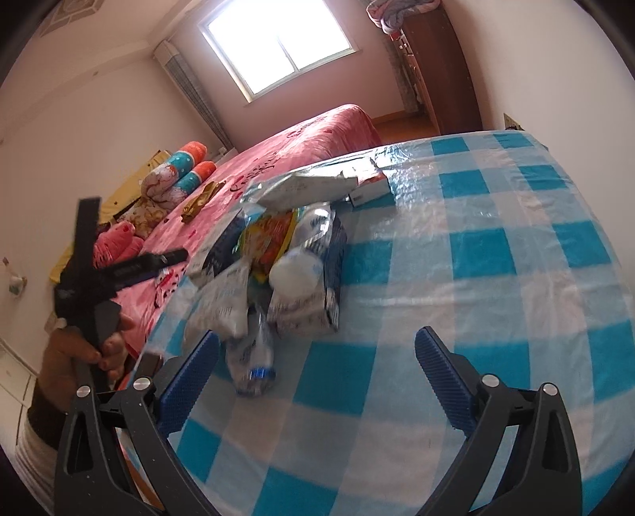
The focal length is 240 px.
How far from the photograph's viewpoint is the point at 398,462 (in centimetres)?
10.4

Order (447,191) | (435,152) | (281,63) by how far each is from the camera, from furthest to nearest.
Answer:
(281,63)
(435,152)
(447,191)

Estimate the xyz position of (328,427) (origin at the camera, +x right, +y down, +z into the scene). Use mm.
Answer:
(6, 111, 139)

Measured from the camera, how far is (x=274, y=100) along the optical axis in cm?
235.3

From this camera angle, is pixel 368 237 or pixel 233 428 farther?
pixel 368 237

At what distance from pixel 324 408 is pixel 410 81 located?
8.616ft

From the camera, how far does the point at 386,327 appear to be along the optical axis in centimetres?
17.4

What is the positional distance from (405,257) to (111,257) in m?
1.915

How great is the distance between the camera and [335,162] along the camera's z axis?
1.379 feet

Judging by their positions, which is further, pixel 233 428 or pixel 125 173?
pixel 125 173

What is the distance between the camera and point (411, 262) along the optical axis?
8.00 inches

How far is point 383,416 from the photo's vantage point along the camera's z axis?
0.429 feet

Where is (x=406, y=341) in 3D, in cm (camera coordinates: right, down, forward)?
(6.1, 5.5, 16.0)

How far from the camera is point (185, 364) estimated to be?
0.081 metres

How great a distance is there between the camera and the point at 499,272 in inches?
6.07

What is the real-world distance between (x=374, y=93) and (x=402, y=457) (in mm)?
2752

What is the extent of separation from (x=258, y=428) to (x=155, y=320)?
594 mm
